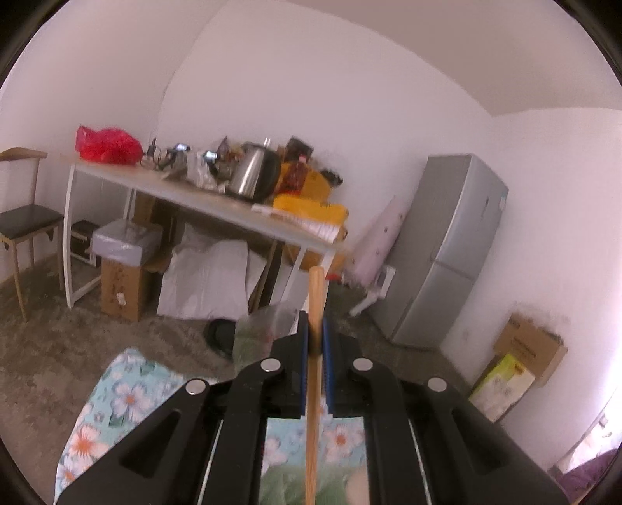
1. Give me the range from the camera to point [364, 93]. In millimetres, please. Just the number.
1646
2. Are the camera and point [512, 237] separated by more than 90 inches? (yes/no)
no
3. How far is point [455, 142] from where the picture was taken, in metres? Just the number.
1.853
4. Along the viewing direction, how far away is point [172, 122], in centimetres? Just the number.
153.0
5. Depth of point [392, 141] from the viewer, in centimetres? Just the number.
180.6
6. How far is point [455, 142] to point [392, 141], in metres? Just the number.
0.751
